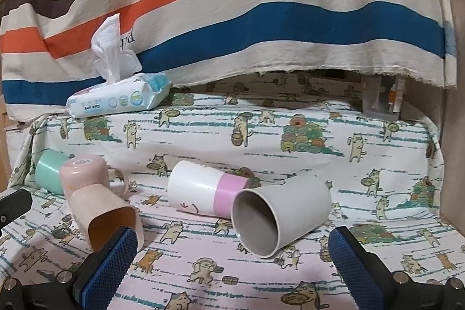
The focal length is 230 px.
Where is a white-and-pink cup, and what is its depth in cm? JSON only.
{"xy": [207, 189], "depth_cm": 31.2}
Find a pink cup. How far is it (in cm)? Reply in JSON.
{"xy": [83, 174], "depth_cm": 27.9}
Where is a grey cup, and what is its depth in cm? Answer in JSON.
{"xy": [278, 211], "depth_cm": 22.4}
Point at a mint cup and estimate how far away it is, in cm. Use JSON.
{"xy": [50, 168], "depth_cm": 36.8}
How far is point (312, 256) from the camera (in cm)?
24.8
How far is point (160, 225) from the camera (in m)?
0.313
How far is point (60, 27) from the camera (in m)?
0.346
